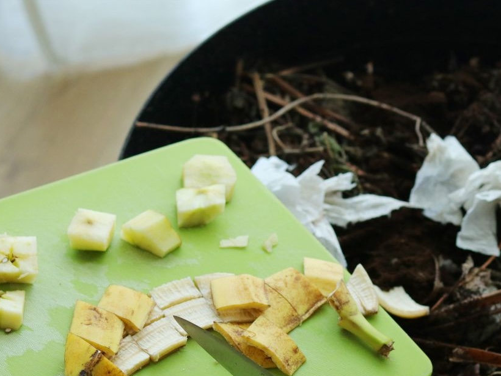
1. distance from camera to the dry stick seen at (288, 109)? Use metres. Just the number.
0.955
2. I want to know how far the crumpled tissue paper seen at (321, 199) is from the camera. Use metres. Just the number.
0.875
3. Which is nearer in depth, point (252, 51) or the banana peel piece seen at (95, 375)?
banana peel piece seen at (95, 375)
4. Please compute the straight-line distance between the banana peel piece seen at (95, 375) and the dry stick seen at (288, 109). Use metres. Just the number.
0.312
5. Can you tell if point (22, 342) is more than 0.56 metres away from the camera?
Yes.
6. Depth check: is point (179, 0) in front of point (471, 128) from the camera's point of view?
No.
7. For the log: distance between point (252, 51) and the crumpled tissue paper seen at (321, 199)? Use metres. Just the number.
0.182
